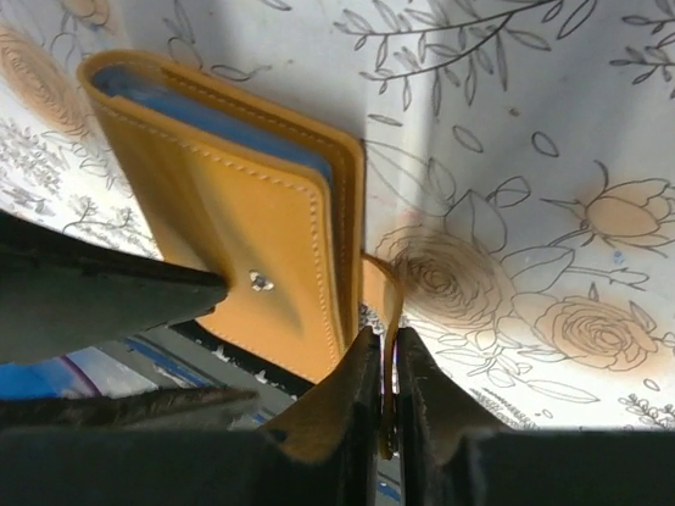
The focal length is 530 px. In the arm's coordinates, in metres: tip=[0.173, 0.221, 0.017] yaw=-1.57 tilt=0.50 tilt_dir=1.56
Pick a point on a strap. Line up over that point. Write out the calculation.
Strap: pixel (381, 289)
Where the gripper would land: (406, 310)
Gap right in the picture: about -0.009 m
Gap up in the picture: about 0.004 m
Picture right, in the arm's axes = (cos(yaw), sin(yaw)) = (cos(-1.57), sin(-1.57)) = (0.001, -1.000)
Picture up, in the arm's axes = (-sin(yaw), cos(yaw)) = (1.000, 0.001)
Move = gap right * picture right + gap up * picture up = -0.009 * (0.001, -1.000) + 0.004 * (1.000, 0.001) = (0.004, 0.009) m
New position = tip + move = (0.173, 0.221) + (0.004, 0.009) = (0.177, 0.230) m
Length of the move = sqrt(0.004^2 + 0.009^2) = 0.010 m
Already lined up (within 0.02 m)? 0.010 < 0.02, so yes
